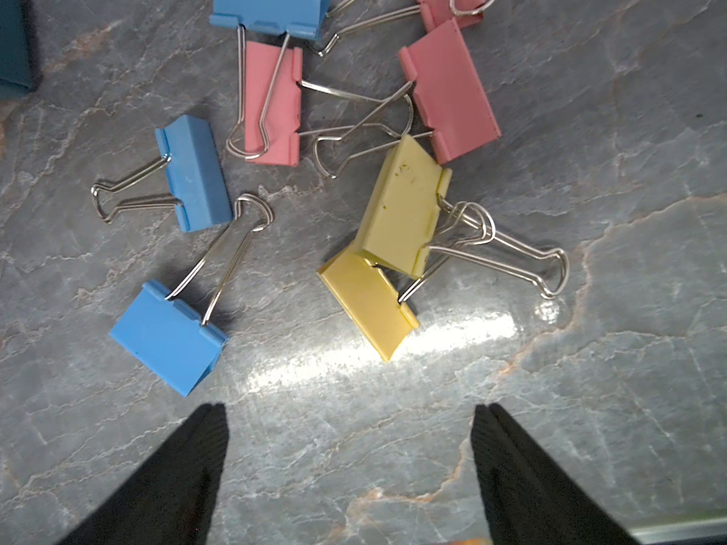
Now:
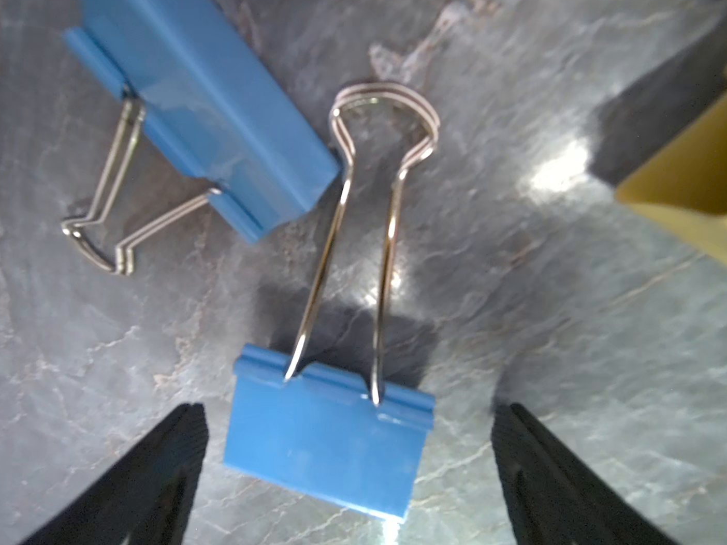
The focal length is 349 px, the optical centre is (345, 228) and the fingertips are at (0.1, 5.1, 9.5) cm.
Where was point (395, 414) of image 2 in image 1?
[207, 334]
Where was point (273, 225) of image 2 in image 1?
[195, 230]
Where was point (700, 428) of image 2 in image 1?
[339, 404]
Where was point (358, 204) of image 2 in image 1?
[233, 237]
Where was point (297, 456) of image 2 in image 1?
[152, 341]
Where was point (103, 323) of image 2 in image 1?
[71, 244]
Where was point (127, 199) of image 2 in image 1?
[134, 190]
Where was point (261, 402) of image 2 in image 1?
[147, 306]
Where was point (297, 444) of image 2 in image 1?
[155, 335]
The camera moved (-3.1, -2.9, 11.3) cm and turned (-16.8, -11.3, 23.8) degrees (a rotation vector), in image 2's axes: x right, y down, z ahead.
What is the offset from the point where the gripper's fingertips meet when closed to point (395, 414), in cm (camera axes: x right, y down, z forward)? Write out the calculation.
Same point in image 1: (207, 334)
Lens distortion: small
Corrected for the turn = (207, 334) rotated by (16.8, 11.3, -23.8) degrees = (314, 257)
Parallax in y = 257 − 414 = -157 px
Pixels from centre = 257 − 228 = 29 px
Depth = (focal length × move down − pixels from centre × move ahead) ÷ parallax = (349 × (-2.9) − 29 × 11.3) ÷ (-157) = (-1012.1 − 327.7) ÷ (-157) = -1339.8 ÷ (-157) = 8.5 cm
Right of the camera ≈ 1.2 cm
Down from the camera ≈ 4.2 cm
From the fingertips = (right, down, depth) − fingertips = (1.2, 4.2, 8.5) − (0.1, 5.1, 9.5) = (1.1, -0.9, -1.0) cm
Between the fingers? maybe
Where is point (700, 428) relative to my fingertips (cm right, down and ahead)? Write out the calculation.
Same point in image 1: (339, 404)
Lens distortion: small
Corrected for the turn = (339, 404) rotated by (16.8, 11.3, -23.8) degrees = (452, 270)
Parallax in x = 452 − 700 = -248 px
Pixels from centre = 452 − 345 = 107 px
Depth = (focal length × move right − pixels from centre × move ahead) ÷ parallax = (349 × (-3.1) − 107 × 11.3) ÷ (-248) = (-1081.9 − 1209.1) ÷ (-248) = -2291 ÷ (-248) = 9.2 cm
Right of the camera ≈ 9.4 cm
Down from the camera ≈ 5.0 cm
From the fingertips = (right, down, depth) − fingertips = (9.4, 5.0, 9.2) − (0.1, 5.1, 9.5) = (9.3, -0.1, -0.3) cm
Between the fingers? no
